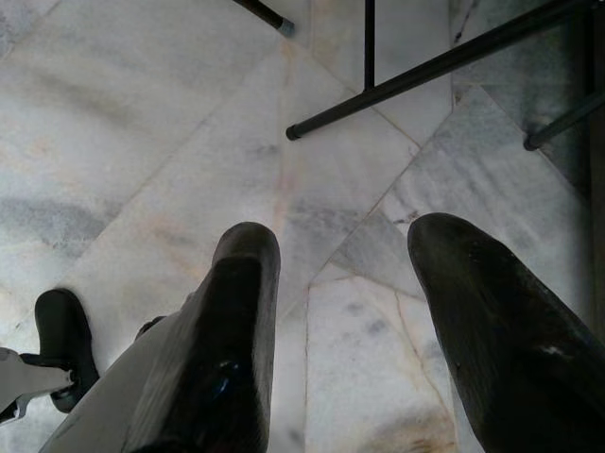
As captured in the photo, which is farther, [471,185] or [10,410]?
[471,185]

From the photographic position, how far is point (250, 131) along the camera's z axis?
0.649 meters

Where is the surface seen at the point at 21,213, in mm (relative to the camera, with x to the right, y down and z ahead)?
(-460, -15, 619)

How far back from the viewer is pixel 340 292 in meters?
0.649

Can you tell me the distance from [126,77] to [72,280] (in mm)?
349

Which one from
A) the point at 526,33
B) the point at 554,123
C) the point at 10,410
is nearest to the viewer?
the point at 526,33

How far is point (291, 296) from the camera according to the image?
63.9 cm

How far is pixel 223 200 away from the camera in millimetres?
639

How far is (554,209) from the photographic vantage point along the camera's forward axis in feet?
2.276

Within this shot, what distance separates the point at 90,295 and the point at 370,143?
0.528m

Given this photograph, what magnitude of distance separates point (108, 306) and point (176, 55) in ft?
1.427

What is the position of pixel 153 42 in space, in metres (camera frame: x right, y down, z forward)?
(-0.256, -0.308, 0.649)

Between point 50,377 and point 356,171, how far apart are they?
54.2 cm

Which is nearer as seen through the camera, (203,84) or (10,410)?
(10,410)

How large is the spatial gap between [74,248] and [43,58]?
0.324m

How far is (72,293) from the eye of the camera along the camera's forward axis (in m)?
0.615

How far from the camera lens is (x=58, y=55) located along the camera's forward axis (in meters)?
0.639

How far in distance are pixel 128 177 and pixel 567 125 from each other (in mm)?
701

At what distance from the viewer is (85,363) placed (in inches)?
23.21

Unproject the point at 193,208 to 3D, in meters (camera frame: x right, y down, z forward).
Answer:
(-0.183, -0.025, 0.635)

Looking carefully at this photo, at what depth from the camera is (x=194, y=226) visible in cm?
63.4

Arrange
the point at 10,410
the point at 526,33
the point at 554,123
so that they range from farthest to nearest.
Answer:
the point at 554,123, the point at 10,410, the point at 526,33
